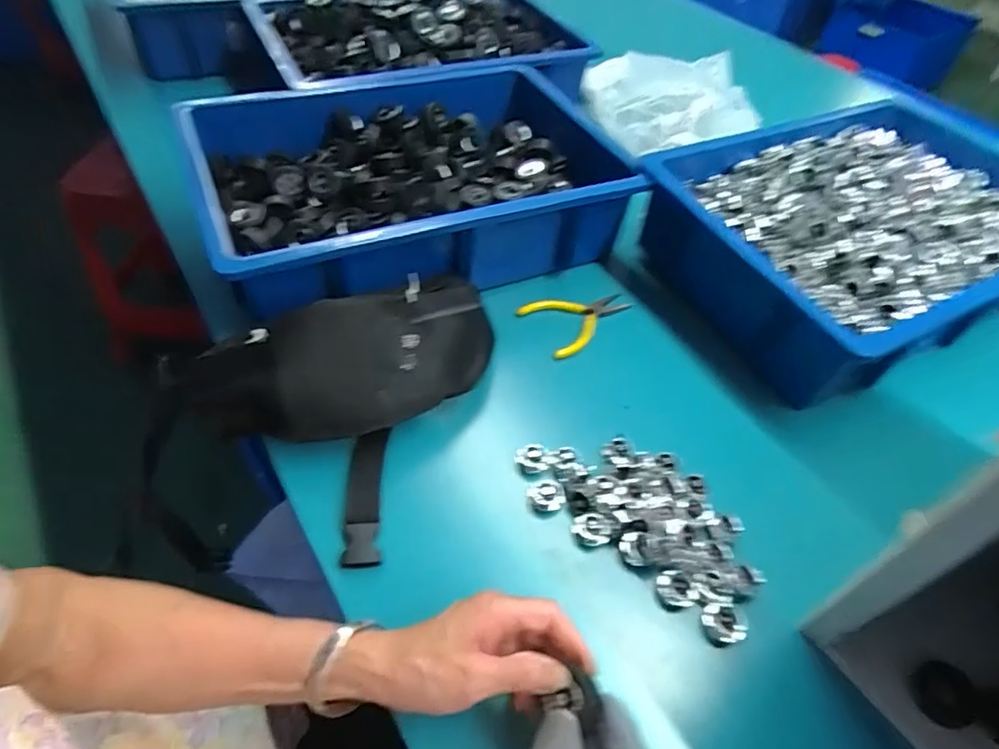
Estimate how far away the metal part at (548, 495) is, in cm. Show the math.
Opposite edges: (526, 497), (565, 497)
Real size across the view ≈ 3.2 cm
Size in pixels = 565 - 526 = 39 px
Focal length ≈ 570 px
Distance from the camera = focal length × real size / size in pixels = 570 × 3.2 / 39 = 46.8 cm
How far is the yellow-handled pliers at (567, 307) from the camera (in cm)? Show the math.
Opposite edges: (517, 308), (630, 308)
Real size across the view ≈ 12.2 cm
Size in pixels = 630 - 517 = 113 px
Distance from the camera = focal length × real size / size in pixels = 570 × 12.2 / 113 = 61.5 cm
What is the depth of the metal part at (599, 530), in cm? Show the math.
Opposite edges: (570, 530), (621, 530)
Real size across the view ≈ 4.0 cm
Size in pixels = 621 - 570 = 51 px
Distance from the camera = focal length × real size / size in pixels = 570 × 4.0 / 51 = 44.7 cm
